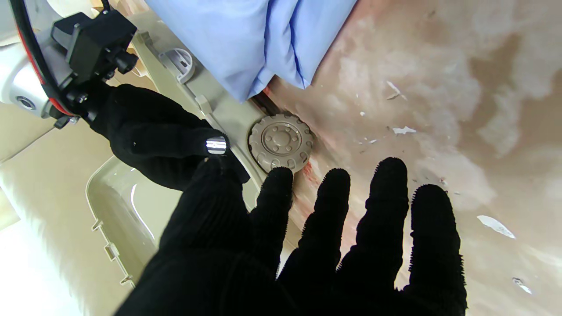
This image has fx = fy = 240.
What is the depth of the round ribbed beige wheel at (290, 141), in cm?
21.1
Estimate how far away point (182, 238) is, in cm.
6.1
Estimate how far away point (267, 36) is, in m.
0.13
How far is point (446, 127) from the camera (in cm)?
11.9
